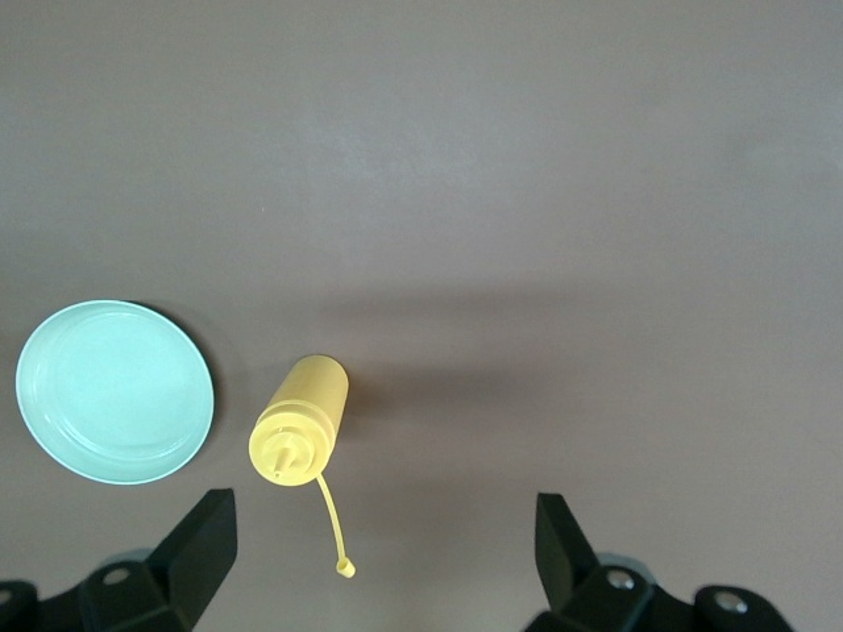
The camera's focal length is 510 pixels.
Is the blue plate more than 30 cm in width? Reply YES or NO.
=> NO.
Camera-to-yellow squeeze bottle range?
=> About 38.2 cm.
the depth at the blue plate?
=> About 53.7 cm.
